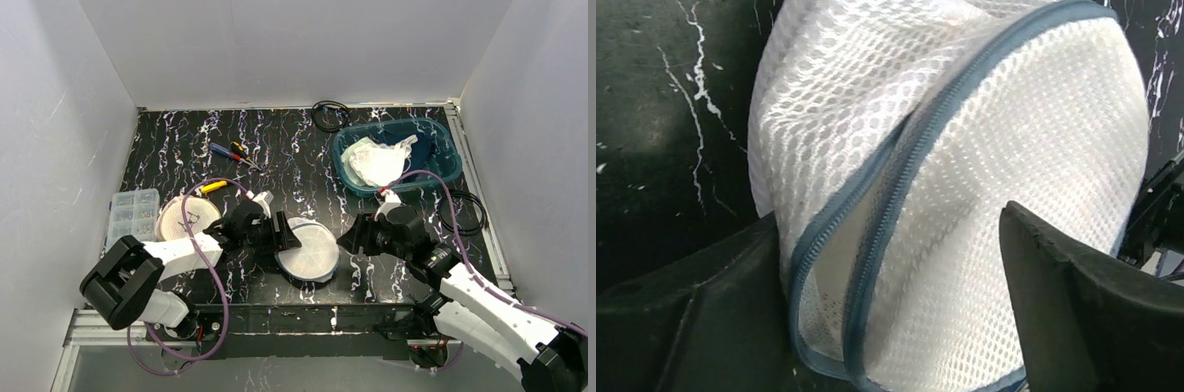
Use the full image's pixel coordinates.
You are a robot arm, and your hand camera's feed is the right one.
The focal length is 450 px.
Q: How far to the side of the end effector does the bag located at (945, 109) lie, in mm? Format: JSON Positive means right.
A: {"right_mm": 11}
